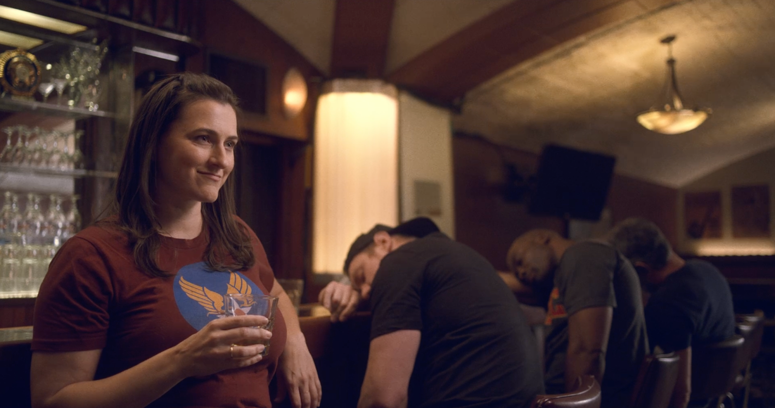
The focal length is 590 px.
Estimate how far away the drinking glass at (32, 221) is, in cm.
274.2
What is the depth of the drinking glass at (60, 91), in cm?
297.5
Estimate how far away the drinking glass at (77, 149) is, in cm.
306.6
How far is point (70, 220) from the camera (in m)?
3.029
